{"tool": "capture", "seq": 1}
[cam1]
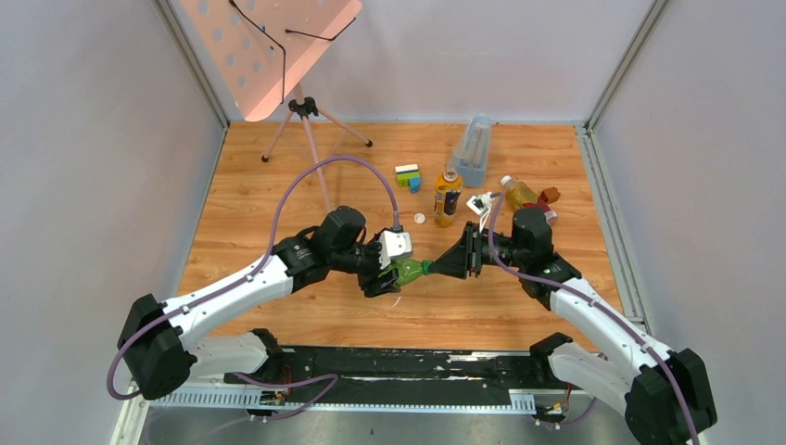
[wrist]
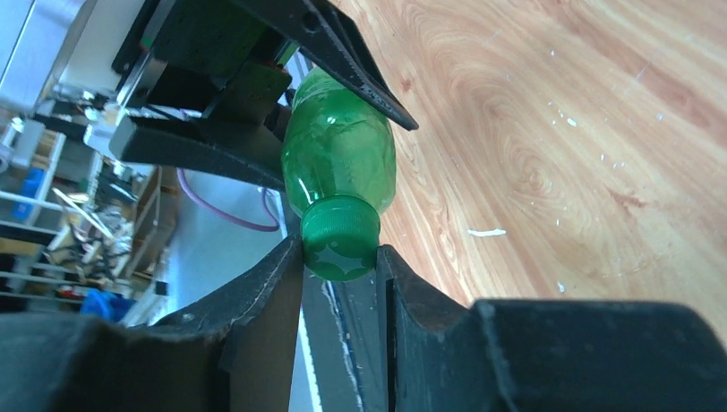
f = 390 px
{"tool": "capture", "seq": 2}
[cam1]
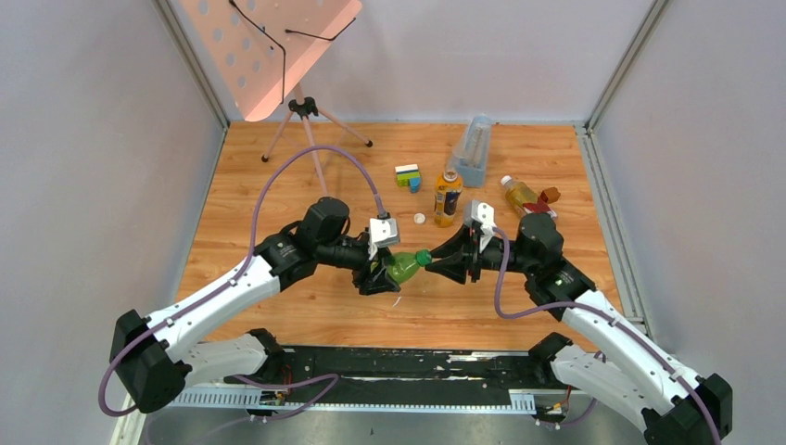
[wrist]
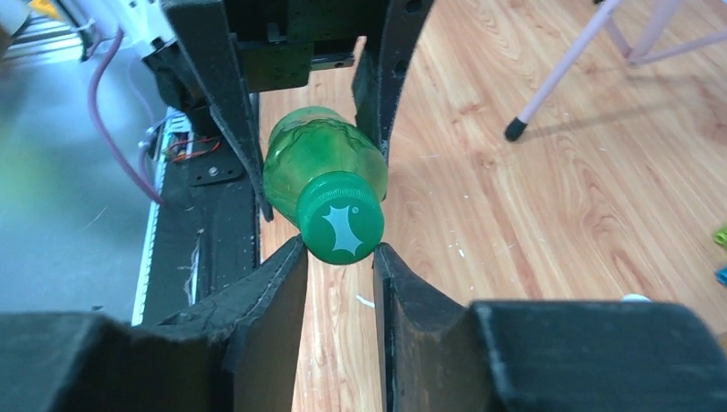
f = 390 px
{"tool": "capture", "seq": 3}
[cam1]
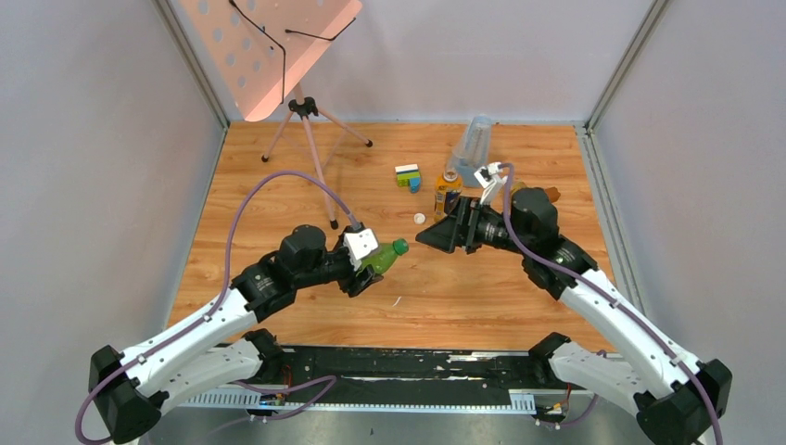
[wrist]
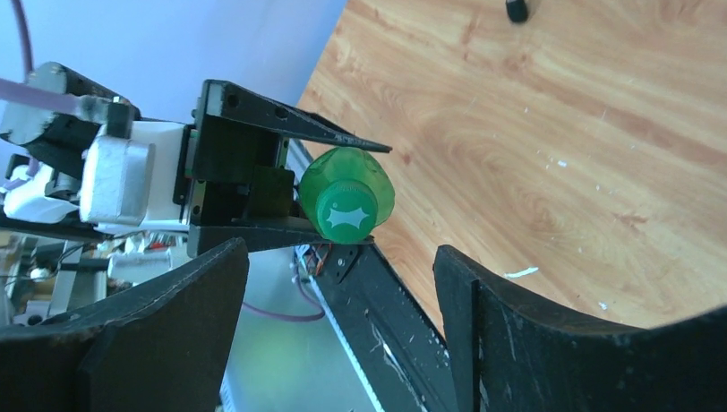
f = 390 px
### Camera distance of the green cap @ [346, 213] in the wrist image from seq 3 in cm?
18.6 centimetres.

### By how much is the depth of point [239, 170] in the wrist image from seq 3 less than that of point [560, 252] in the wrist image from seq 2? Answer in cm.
13.4 centimetres.

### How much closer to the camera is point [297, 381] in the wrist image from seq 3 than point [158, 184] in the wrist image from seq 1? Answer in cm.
25.2 centimetres.

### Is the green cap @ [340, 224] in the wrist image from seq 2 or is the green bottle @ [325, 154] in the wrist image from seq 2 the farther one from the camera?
The green bottle.

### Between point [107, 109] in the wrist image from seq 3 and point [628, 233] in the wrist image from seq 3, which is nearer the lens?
Point [107, 109] in the wrist image from seq 3.

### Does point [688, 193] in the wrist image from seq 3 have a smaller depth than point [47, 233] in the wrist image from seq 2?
Yes.

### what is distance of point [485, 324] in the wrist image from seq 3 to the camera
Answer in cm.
9.0 centimetres.

